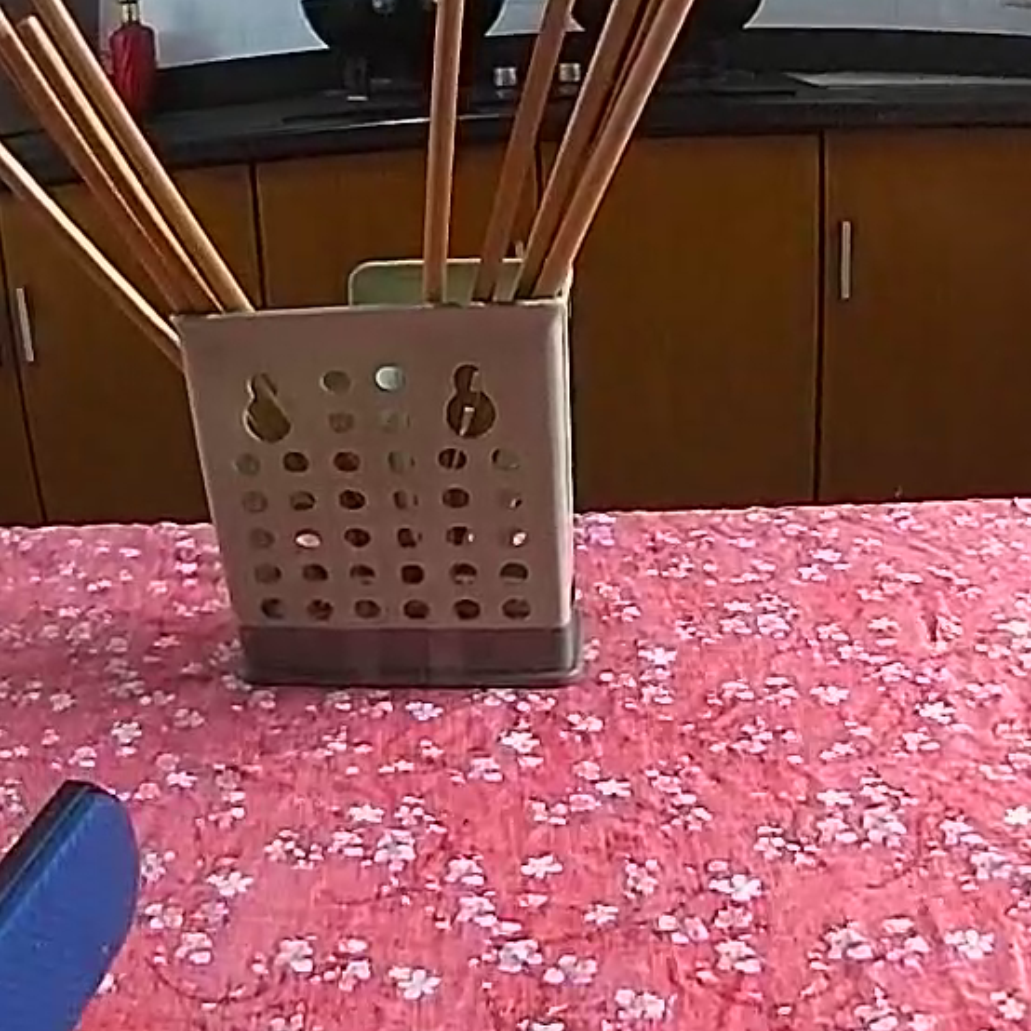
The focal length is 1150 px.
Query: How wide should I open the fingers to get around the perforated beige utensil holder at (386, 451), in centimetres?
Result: 12.7 cm
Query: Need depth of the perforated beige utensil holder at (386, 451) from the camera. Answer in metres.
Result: 0.372 m
